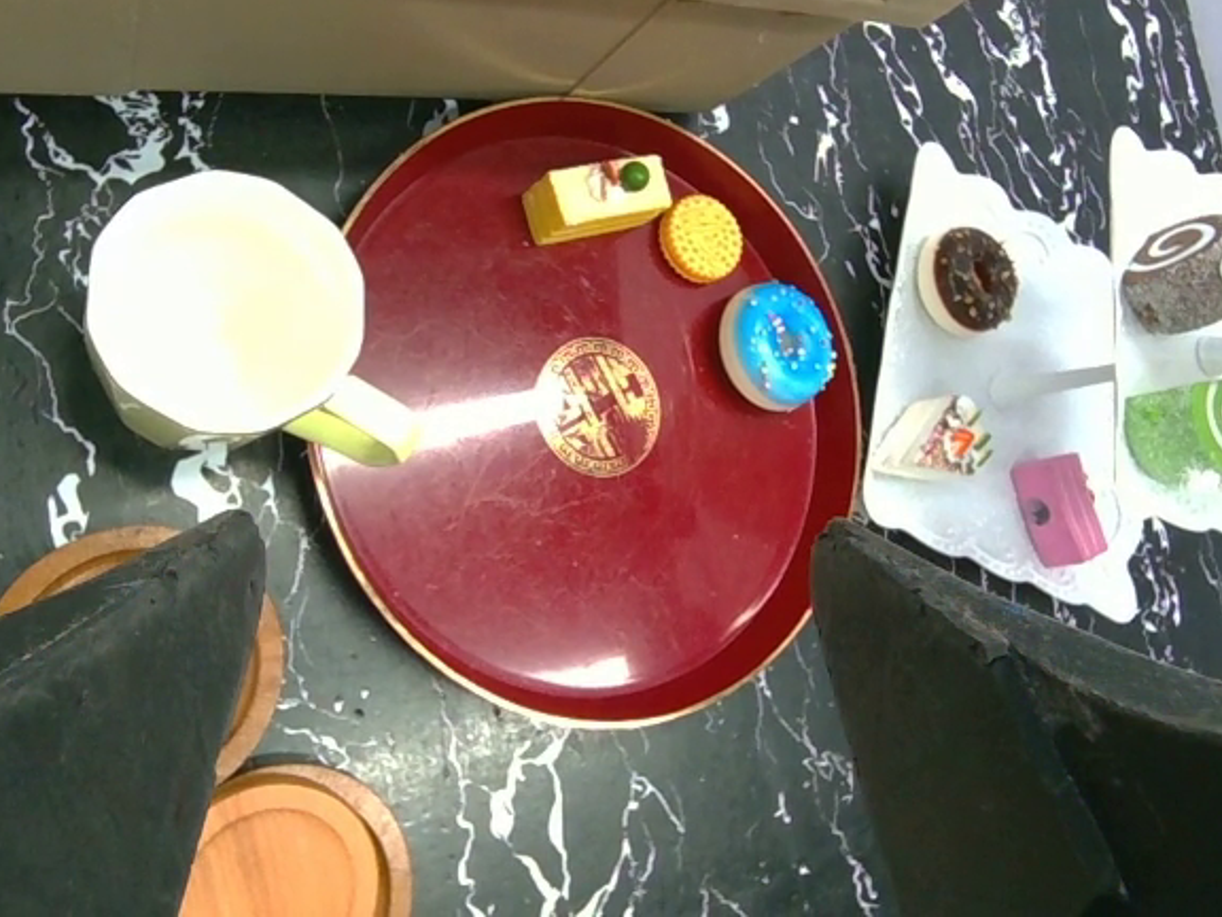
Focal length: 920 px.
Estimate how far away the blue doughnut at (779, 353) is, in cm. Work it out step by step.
Real size: about 6.6 cm
Opposite edges: (749, 290), (805, 402)
Size in pixels = sqrt((805 - 749)^2 + (402 - 290)^2) = 125 px
Depth = focal length * real size / size in pixels = 920 * 6.6 / 125 = 48.6 cm
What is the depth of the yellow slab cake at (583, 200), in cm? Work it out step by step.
Real size: about 7.0 cm
Opposite edges: (526, 212), (666, 185)
Size in pixels = sqrt((666 - 526)^2 + (212 - 185)^2) = 143 px
Depth = focal length * real size / size in pixels = 920 * 7.0 / 143 = 45.0 cm
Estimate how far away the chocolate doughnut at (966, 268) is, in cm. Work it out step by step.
Real size: about 6.5 cm
Opposite edges: (968, 228), (968, 334)
Size in pixels = 334 - 228 = 106 px
Depth = focal length * real size / size in pixels = 920 * 6.5 / 106 = 56.4 cm
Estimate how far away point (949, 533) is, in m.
0.542
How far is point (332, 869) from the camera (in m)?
0.360
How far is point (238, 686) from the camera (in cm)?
14.0
